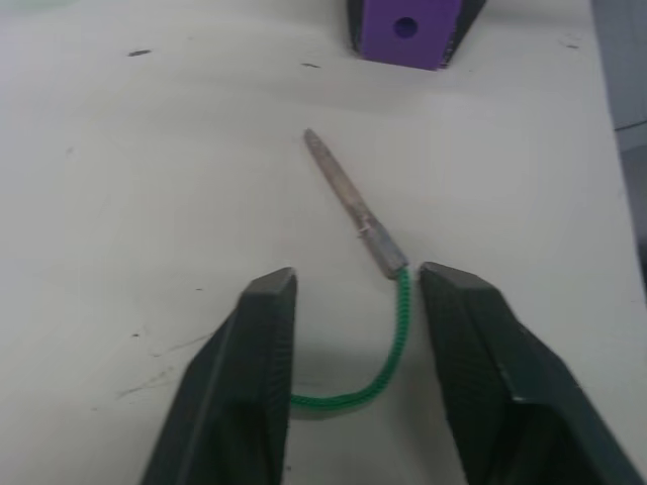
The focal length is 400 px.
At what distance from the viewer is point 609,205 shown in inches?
4.62

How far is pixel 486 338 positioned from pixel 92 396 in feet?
0.281

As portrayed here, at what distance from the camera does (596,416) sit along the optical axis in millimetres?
61

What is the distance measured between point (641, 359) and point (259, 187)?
0.109 m

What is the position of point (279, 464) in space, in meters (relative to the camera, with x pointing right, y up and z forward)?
(-0.008, -0.039, 0.068)

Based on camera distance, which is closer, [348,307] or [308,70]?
[348,307]

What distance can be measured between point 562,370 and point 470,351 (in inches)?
0.56

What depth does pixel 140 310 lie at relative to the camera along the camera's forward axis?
99 mm

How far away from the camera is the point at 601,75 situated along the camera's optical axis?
0.143m

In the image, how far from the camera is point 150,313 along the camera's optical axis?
0.099 meters

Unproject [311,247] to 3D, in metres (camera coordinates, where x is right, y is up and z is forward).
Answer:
(-0.003, -0.002, 0.108)

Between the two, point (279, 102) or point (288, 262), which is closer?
point (288, 262)

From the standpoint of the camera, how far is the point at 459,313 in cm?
7.2

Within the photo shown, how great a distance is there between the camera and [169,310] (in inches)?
3.91

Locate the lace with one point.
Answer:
[397, 350]

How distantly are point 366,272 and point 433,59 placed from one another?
82 mm

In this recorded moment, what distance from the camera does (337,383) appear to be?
3.53 inches

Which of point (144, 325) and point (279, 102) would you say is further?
point (279, 102)
